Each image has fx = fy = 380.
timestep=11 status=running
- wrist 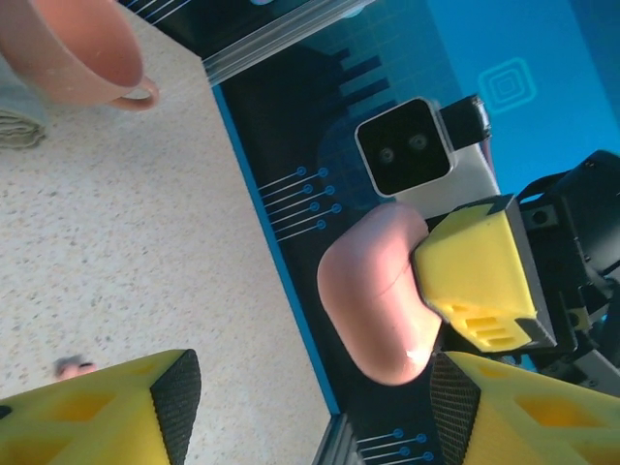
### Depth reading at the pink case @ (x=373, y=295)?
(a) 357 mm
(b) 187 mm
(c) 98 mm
c

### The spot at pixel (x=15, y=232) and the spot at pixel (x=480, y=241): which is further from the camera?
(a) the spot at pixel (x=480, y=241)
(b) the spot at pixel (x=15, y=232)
b

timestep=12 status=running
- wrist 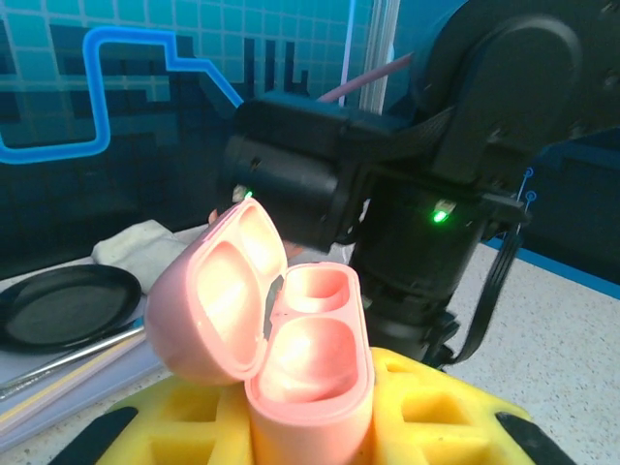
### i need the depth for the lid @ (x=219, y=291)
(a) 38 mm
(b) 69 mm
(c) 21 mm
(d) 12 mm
b

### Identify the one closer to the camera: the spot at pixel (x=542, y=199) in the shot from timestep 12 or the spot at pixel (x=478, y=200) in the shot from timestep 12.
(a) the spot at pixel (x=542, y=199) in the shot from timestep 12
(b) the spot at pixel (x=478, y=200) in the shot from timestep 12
b

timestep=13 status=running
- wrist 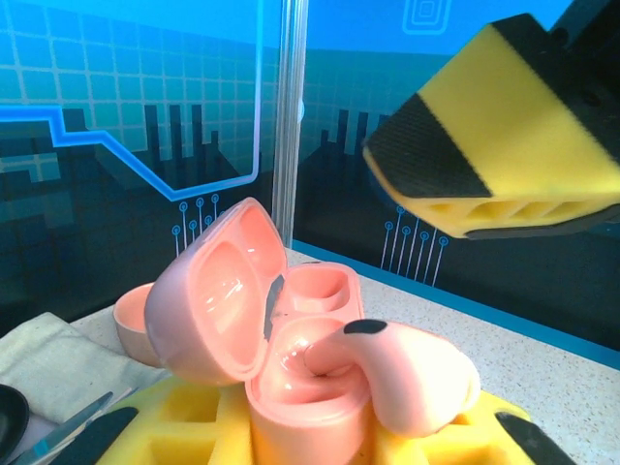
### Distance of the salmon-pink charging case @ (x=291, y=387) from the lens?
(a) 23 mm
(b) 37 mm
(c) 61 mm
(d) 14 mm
c

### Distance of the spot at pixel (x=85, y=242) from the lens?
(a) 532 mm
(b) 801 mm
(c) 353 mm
a

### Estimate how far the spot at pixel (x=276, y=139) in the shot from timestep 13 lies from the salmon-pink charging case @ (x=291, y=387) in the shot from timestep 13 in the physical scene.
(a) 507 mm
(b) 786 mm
b

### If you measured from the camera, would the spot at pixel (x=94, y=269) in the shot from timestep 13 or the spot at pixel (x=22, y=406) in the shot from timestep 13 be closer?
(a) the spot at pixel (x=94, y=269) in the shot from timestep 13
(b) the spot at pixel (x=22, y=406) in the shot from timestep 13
b

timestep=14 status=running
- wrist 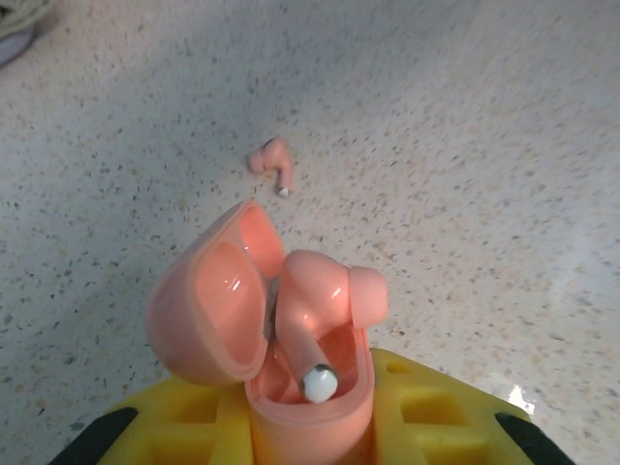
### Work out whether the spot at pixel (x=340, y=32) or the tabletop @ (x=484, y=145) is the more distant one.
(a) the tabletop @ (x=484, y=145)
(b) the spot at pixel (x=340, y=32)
b

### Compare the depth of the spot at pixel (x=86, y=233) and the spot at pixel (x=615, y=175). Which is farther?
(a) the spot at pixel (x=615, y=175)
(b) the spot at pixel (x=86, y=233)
a

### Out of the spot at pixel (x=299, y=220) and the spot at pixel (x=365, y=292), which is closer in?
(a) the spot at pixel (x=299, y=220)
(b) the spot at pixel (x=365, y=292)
b

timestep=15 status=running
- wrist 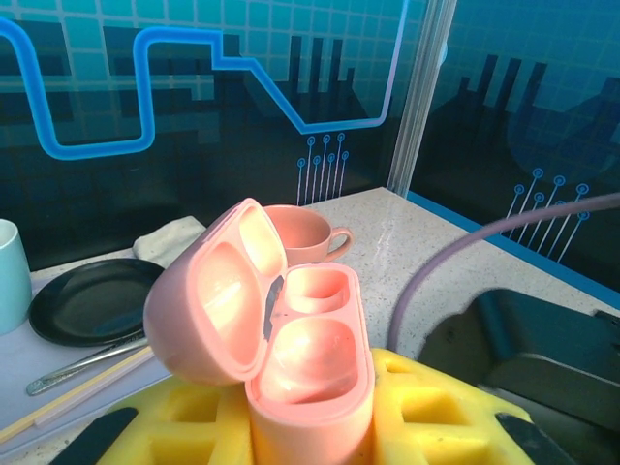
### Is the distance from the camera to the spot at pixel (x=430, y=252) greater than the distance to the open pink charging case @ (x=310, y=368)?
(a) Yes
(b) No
a

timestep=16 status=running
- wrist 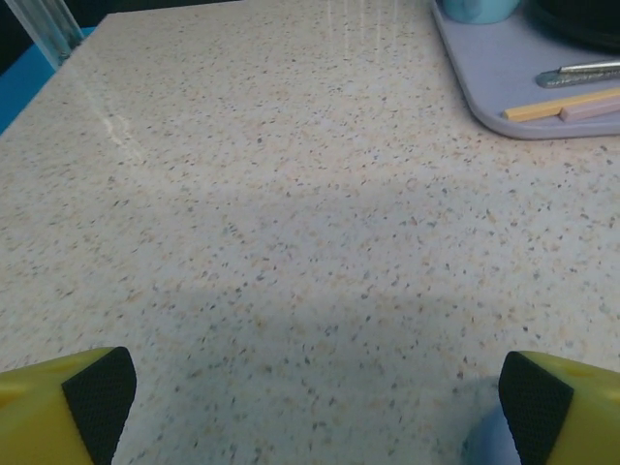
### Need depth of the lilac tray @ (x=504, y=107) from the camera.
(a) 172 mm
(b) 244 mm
b

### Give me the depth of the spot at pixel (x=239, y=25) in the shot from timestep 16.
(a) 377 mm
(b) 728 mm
a

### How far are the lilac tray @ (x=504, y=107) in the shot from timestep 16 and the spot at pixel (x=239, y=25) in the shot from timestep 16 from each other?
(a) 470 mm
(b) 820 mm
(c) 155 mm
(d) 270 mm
d

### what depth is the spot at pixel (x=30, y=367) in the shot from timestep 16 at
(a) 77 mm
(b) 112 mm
a

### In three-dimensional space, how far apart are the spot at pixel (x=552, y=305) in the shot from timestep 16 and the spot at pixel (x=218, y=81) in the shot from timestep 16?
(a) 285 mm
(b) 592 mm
a

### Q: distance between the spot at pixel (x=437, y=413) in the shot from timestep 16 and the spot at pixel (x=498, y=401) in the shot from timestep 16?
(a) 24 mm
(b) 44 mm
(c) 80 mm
a

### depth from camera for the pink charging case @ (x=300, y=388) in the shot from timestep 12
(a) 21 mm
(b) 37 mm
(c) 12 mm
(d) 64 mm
d

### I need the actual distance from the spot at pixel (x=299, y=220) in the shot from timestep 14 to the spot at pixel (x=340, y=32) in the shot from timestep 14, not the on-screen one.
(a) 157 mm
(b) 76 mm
a

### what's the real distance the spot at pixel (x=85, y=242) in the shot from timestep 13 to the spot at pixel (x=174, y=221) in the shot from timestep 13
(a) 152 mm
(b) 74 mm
a

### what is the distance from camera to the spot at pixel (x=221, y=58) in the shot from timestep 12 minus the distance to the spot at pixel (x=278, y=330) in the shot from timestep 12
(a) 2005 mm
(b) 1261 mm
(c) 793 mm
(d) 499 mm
d

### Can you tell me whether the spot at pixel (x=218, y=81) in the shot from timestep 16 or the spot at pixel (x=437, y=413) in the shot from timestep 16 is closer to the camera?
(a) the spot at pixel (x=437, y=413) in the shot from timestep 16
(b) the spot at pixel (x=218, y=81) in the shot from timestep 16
a

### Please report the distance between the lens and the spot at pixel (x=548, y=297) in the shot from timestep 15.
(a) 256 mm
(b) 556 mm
b

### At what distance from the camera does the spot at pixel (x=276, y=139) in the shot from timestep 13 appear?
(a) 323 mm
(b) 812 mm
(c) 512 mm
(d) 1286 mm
b

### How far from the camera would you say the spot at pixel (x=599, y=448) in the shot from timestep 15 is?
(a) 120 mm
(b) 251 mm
a

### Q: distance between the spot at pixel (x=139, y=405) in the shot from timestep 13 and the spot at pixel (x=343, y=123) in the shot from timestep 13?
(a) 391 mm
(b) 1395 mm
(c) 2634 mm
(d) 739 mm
d

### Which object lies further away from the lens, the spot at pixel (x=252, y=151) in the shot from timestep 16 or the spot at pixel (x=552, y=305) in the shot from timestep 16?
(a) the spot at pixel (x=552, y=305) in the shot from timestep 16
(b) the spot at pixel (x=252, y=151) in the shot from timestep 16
b

